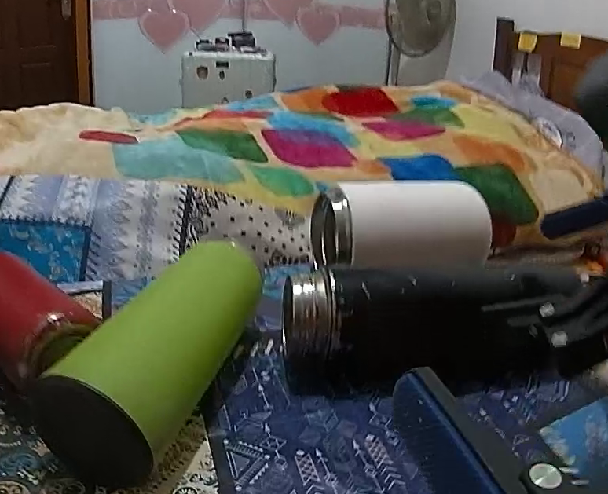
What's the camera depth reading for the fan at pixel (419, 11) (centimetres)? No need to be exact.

172

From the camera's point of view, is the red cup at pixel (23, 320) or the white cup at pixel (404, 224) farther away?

white cup

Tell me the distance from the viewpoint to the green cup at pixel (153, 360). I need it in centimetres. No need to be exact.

20

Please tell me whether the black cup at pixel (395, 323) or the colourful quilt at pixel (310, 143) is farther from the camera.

colourful quilt

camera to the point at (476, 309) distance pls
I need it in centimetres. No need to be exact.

28

